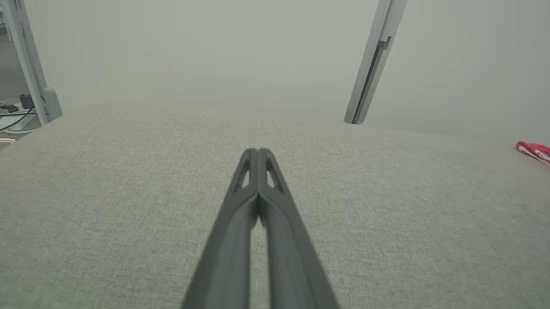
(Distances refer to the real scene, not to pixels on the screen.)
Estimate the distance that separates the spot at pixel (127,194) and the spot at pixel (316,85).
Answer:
approximately 24.0 inches
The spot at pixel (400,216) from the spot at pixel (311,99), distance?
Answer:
approximately 21.4 inches
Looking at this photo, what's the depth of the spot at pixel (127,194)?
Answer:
approximately 9.8 inches
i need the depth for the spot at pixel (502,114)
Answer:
approximately 30.0 inches
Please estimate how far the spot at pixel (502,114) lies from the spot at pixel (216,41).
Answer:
approximately 35.4 inches
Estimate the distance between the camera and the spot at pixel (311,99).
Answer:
approximately 29.7 inches
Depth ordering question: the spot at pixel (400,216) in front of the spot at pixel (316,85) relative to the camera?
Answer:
yes
